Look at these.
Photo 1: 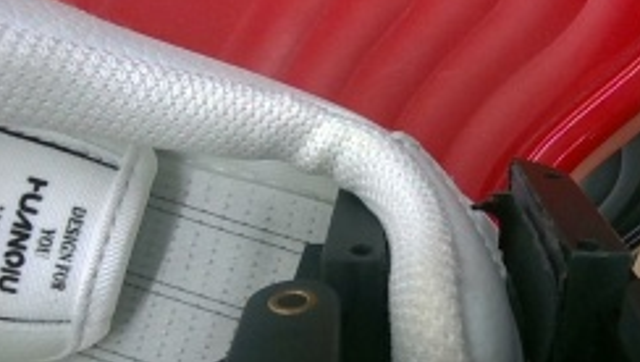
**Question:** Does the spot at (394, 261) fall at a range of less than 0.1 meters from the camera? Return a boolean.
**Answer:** True

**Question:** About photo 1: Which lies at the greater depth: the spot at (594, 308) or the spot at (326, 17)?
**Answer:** The spot at (326, 17).

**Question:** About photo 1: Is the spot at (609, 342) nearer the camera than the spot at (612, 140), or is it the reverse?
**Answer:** The spot at (609, 342).

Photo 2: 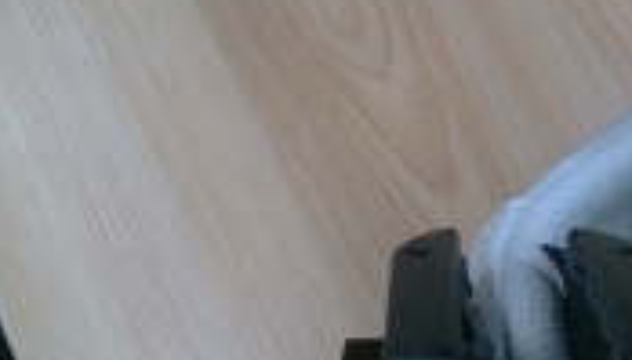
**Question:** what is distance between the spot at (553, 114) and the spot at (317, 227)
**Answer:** 0.069 meters.

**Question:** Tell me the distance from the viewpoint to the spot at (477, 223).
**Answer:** 0.199 meters.

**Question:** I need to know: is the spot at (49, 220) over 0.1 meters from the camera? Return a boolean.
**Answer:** True

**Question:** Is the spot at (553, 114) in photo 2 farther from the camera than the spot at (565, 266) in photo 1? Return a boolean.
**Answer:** True

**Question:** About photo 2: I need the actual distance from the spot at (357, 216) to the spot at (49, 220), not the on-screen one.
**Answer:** 0.081 meters.

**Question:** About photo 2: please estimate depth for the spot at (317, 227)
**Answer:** 0.206 meters.

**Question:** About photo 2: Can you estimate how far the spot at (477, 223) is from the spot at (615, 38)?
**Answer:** 0.064 meters.

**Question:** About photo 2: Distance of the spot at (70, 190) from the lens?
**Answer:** 0.221 meters.

